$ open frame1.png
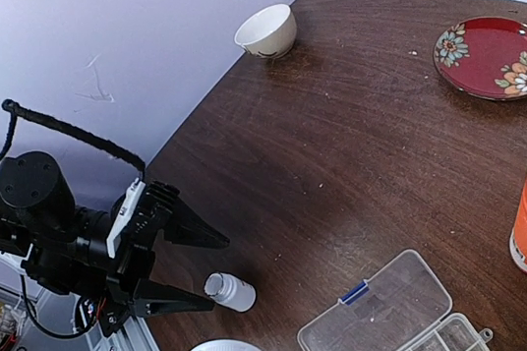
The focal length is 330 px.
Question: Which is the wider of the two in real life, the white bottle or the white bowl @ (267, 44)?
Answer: white bowl

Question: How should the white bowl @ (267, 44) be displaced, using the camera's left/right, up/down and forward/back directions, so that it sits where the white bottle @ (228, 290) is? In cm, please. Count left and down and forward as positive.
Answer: +7.0, +36.0, -17.3

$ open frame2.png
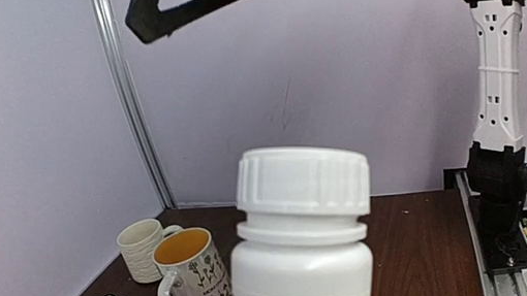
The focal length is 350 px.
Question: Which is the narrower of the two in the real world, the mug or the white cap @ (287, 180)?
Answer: white cap

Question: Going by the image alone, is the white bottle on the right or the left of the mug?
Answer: right

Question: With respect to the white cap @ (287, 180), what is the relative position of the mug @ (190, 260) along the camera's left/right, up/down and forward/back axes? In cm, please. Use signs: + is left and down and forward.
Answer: +12.8, +10.9, +34.1

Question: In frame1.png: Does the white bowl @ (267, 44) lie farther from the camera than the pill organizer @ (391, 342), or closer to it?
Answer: farther

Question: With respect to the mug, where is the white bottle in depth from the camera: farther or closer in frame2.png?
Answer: closer

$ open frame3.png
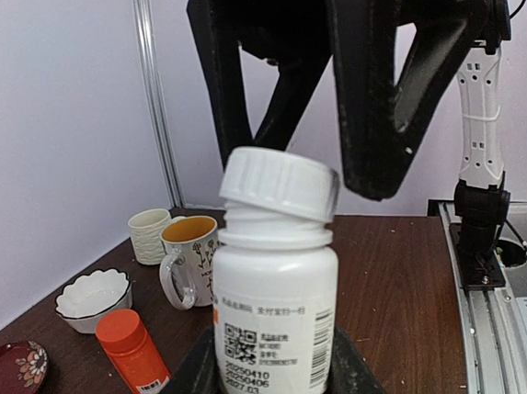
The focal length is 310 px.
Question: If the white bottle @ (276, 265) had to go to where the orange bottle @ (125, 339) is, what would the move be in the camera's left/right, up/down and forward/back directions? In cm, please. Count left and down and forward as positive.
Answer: +13.9, +13.2, +18.5

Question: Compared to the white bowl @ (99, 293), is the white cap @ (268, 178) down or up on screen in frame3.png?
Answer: up

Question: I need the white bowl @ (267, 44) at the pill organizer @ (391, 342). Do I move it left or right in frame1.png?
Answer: right

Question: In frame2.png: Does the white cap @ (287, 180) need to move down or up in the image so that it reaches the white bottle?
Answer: down

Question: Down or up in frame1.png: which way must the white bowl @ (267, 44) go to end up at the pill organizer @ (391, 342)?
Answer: down

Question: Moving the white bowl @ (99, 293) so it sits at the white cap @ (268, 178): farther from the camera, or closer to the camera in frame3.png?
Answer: closer

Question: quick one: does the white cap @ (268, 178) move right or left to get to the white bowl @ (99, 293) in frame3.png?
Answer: left

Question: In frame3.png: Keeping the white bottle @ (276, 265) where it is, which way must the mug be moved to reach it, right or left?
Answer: right

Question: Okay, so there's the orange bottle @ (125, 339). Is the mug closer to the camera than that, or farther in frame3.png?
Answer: farther

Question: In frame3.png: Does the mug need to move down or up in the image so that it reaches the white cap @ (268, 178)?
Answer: up

